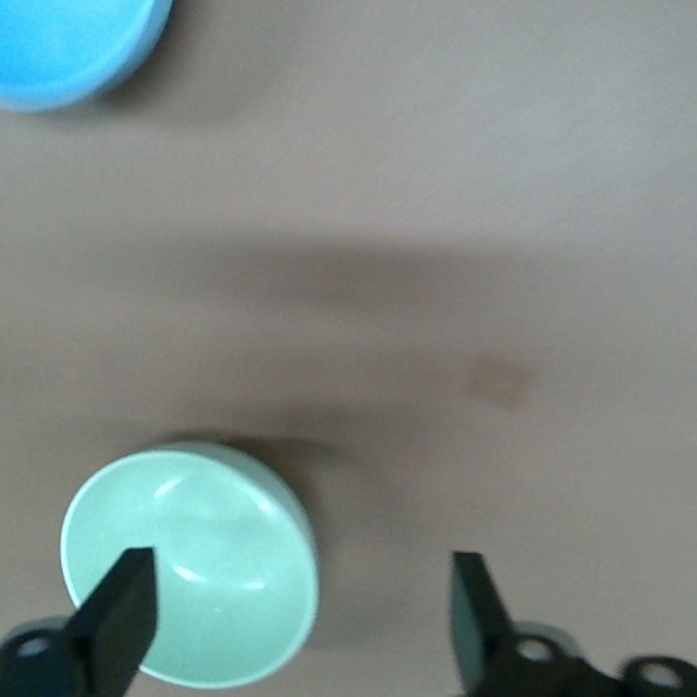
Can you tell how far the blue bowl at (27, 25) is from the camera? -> 11.8 inches
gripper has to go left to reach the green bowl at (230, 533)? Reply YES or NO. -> YES
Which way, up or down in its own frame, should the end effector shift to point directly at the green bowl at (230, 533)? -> Down
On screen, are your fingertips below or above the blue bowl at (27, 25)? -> Below
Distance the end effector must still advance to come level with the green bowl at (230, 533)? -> 7.1 inches
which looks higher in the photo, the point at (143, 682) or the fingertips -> The fingertips
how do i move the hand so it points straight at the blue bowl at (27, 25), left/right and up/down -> Left 5.5 inches, then up 7.6 inches
